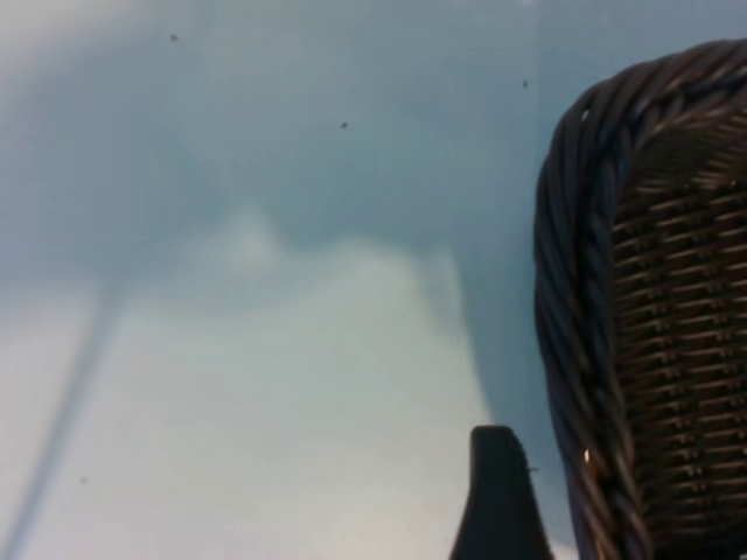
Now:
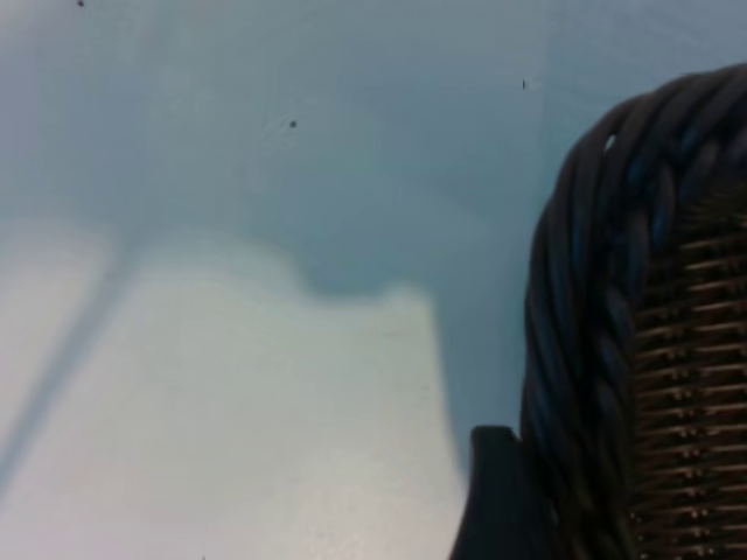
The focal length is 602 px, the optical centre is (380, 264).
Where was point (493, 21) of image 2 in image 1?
[493, 34]
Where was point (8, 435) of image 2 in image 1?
[132, 374]
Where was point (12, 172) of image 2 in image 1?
[129, 167]
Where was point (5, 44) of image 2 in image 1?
[122, 70]
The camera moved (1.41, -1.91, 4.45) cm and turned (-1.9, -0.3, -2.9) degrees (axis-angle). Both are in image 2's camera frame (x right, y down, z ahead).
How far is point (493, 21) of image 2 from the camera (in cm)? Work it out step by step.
In image 1: (493, 34)
Lens distortion: small
Without the rotation = (493, 34) rotated by (1.9, 0.3, 2.9) degrees = (510, 17)
Parallax in x = 510 − 493 = 17 px
Pixels from centre = 510 − 380 = 130 px
Depth = (focal length × move right − pixels from centre × move ahead) / parallax = (602 × 1.41 − 130 × 4.45) / 17 = (848.82 − 578.5) / 17 = 270.32 / 17 = 15.9 cm
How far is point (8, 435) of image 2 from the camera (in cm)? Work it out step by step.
In image 1: (132, 374)
Lens distortion: small
Without the rotation = (132, 374) rotated by (1.9, 0.3, 2.9) degrees = (132, 341)
Parallax in x = 132 − 8 = 124 px
Pixels from centre = 132 − 380 = -248 px
Depth = (focal length × move right − pixels from centre × move ahead) / parallax = (602 × 1.41 − (-248) × 4.45) / 124 = (848.82 − (-1103.6)) / 124 = 1952.42 / 124 = 15.7 cm
